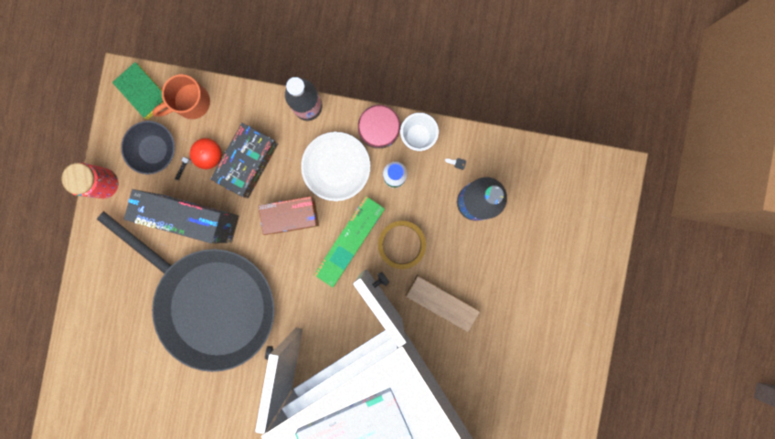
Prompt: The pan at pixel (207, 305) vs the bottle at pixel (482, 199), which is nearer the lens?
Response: bottle

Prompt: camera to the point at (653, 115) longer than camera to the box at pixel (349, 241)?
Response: yes

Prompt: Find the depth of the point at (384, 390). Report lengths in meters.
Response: 1.30

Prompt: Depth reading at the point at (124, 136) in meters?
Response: 1.67

